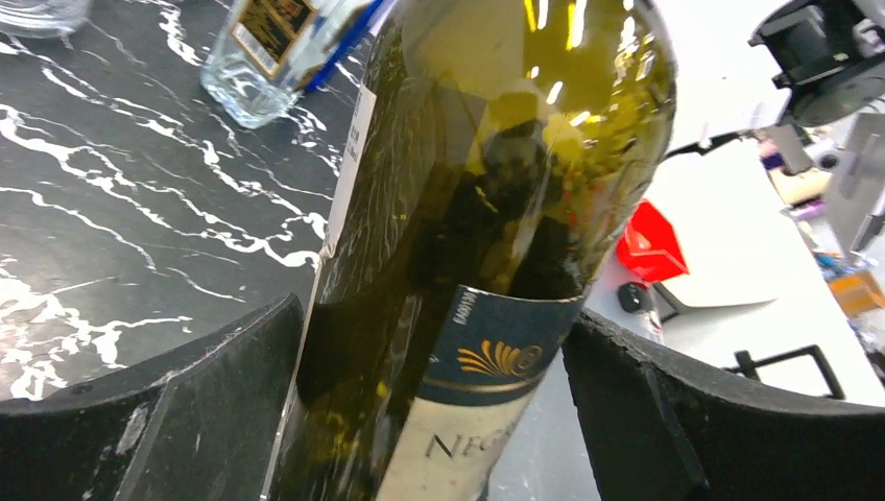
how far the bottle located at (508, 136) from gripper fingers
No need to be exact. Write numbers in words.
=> three inches
